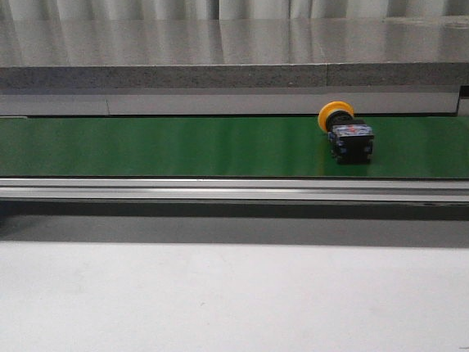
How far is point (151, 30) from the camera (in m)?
1.320
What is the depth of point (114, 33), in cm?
131.4
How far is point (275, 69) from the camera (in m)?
0.649
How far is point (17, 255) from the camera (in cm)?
36.9
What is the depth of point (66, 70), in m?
0.663
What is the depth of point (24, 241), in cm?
38.5
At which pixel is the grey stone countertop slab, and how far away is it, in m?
(36, 53), 1.300 m
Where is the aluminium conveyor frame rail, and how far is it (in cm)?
(79, 188), 37.4 cm
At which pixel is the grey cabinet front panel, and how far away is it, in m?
(363, 103), 0.680 m
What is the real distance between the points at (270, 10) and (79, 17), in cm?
60.3
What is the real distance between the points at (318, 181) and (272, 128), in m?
0.124
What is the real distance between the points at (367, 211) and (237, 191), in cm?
14.7
